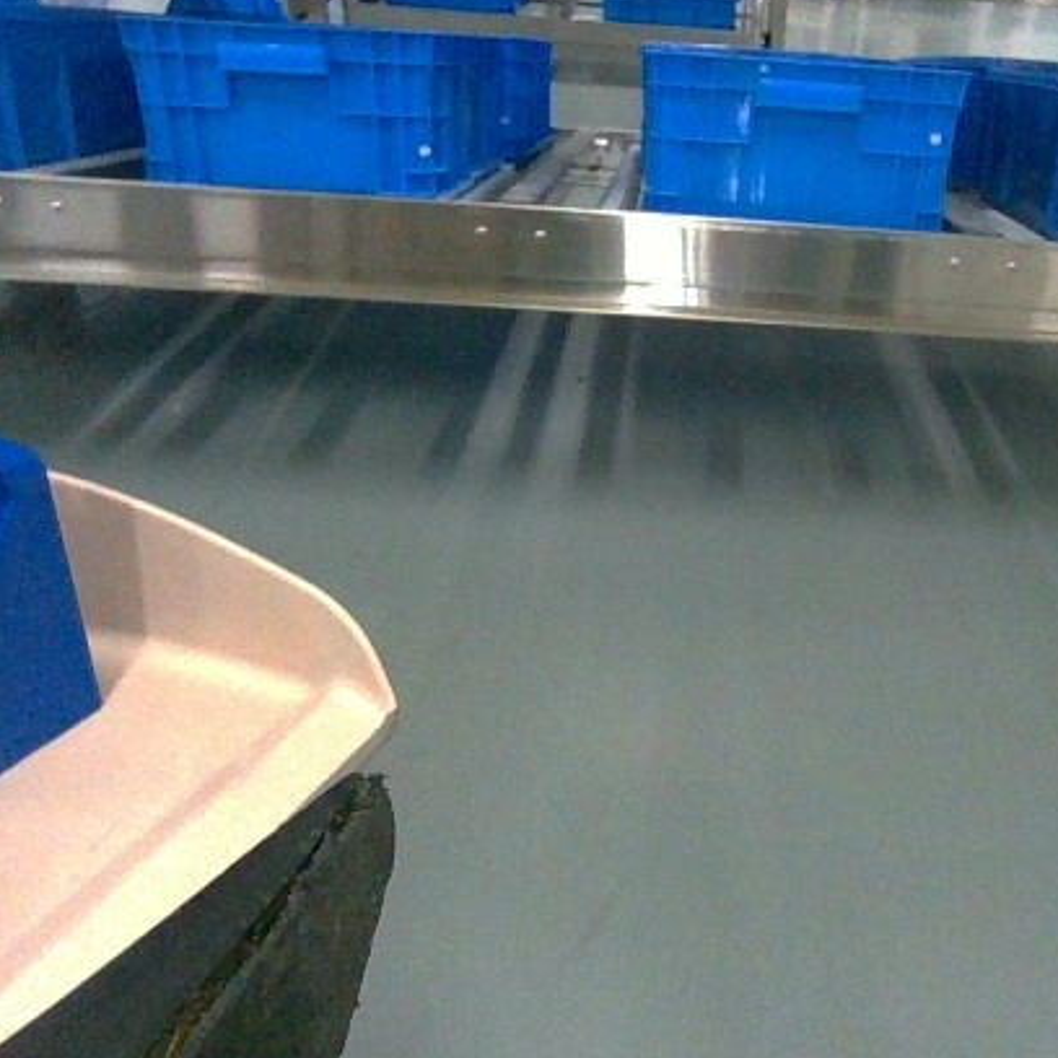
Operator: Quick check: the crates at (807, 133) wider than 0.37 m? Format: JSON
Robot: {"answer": false}
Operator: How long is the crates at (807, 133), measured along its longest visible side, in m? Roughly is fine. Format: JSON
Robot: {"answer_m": 0.31}
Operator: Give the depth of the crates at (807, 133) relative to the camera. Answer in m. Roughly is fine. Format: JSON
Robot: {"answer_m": 1.06}
